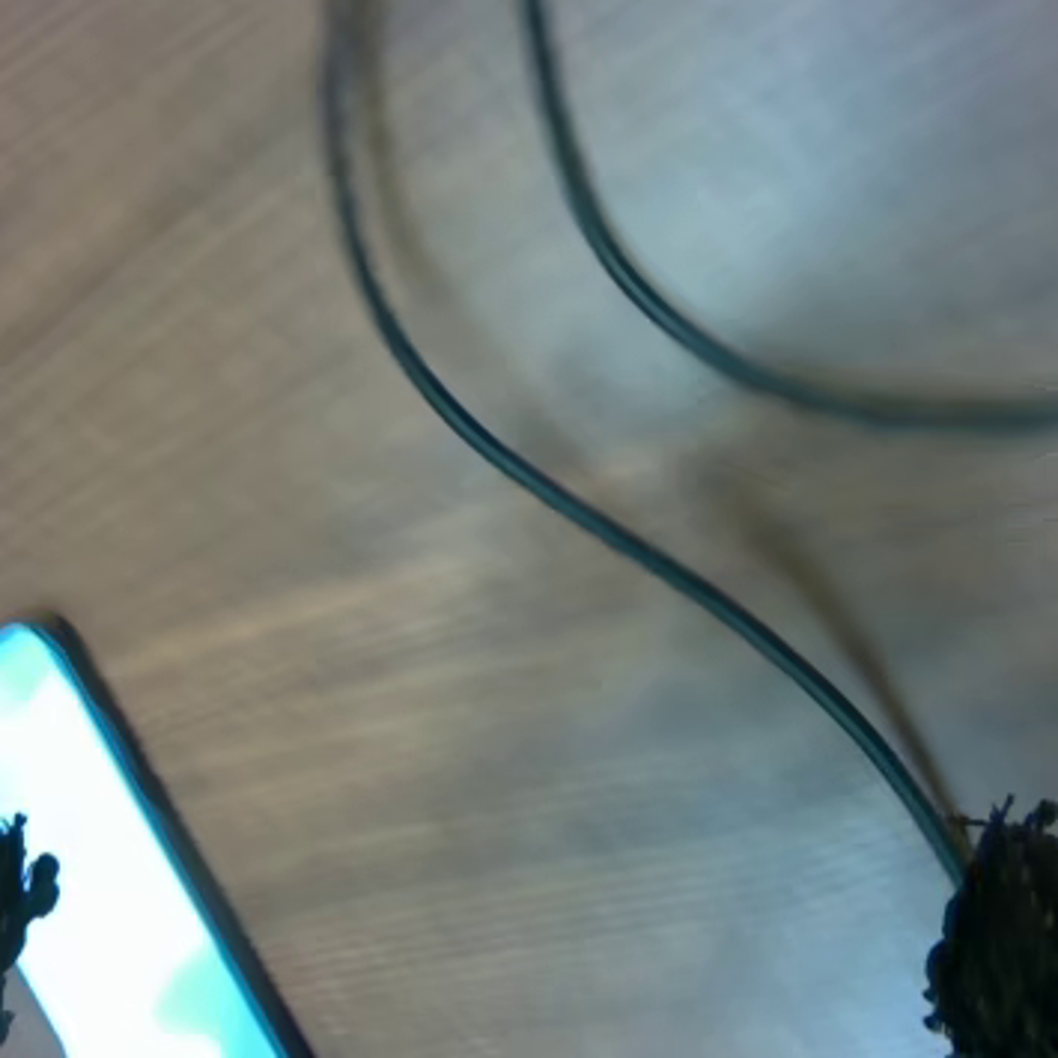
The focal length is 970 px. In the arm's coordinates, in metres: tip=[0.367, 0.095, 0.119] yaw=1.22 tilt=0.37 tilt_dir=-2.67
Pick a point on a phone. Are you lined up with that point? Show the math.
Phone: pixel (7, 731)
Going straight down, the gripper lands at: (657, 574)
Gap right in the picture: about -0.178 m
Gap up in the picture: about -0.057 m
Picture right, in the arm's axes = (cos(yaw), sin(yaw)) = (cos(1.22), sin(1.22)) = (0.344, 0.939)
Picture up, in the arm's axes = (-sin(yaw), cos(yaw)) = (-0.939, 0.344)
Move = gap right * picture right + gap up * picture up = -0.178 * (0.344, 0.939) + (-0.057) * (-0.939, 0.344) = (-0.008, -0.187) m
Target = tip + move = (0.367, 0.095) + (-0.008, -0.187) = (0.359, -0.092) m
Length of the move = sqrt((-0.008)^2 + (-0.187)^2) = 0.187 m
Lined up (within 0.02 m)? 0.187 >= 0.02, so no
